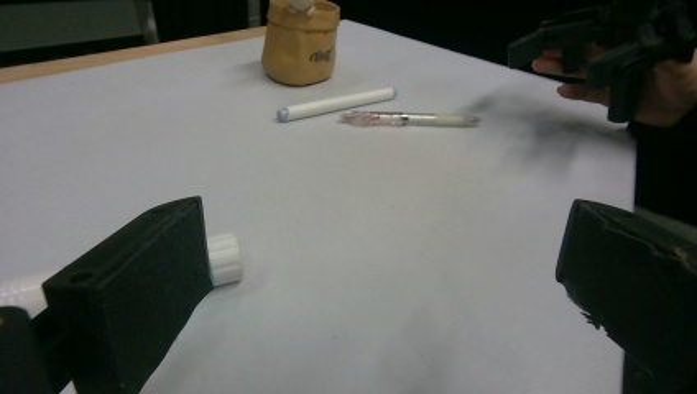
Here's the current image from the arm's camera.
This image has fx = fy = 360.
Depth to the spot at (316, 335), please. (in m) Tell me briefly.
Somewhere near 0.167 m.
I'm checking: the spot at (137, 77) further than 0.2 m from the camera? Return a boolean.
true
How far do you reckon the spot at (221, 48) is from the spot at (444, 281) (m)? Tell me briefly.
Just about 0.428 m.
